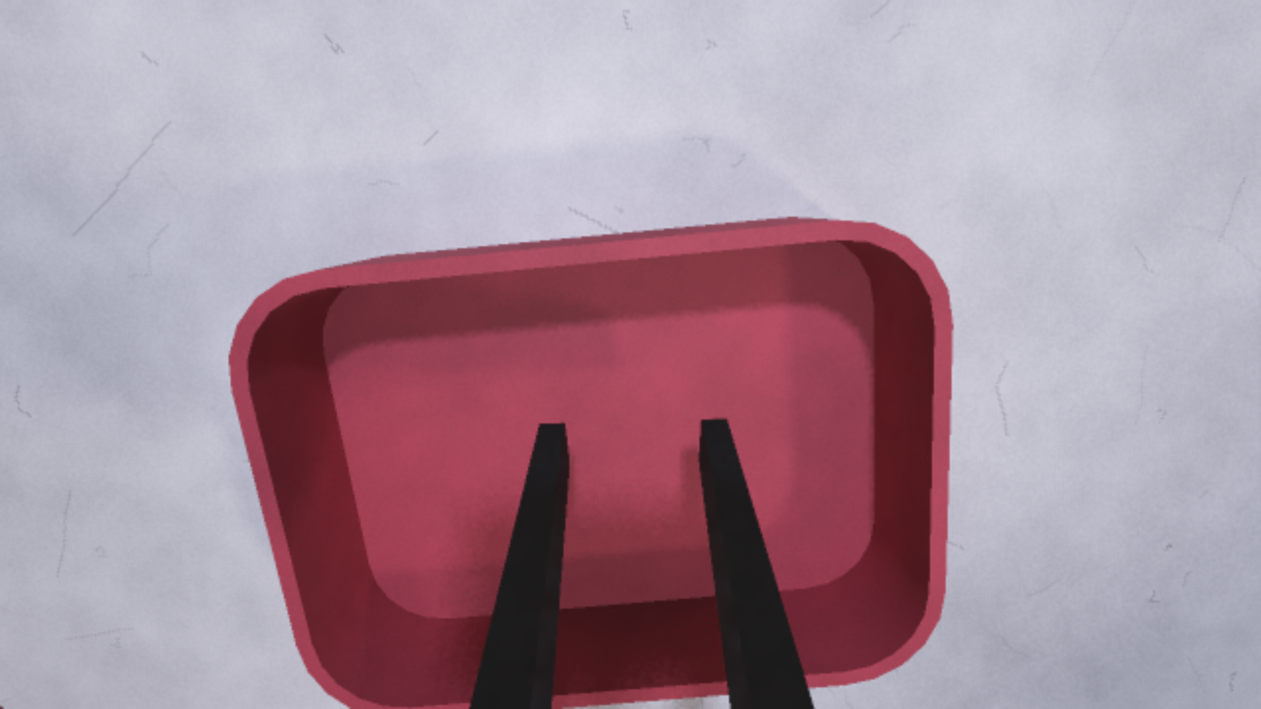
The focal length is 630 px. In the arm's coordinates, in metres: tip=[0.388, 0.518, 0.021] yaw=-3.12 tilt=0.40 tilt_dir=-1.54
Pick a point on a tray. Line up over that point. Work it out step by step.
Tray: at (633, 371)
Spot straight below the gripper: (632, 397)
Gap right in the picture ≈ 0.001 m
Gap up in the picture ≈ 0.008 m
Picture right, in the arm's axes = (cos(yaw), sin(yaw)) = (cos(-3.12), sin(-3.12)) = (-1.000, -0.022)
Picture up, in the arm's axes = (-sin(yaw), cos(yaw)) = (0.022, -1.000)
Move = gap right × picture right + gap up × picture up = 0.001 × (-1.000, -0.022) + 0.008 × (0.022, -1.000) = (-0.001, -0.008) m
Goal = tip + move = (0.388, 0.518) + (-0.001, -0.008) = (0.387, 0.510) m
Distance to move = √((-0.001)² + (-0.008)²) = 0.008 m
Lined up before the move (within 0.02 m)? 0.008 < 0.02, so yes
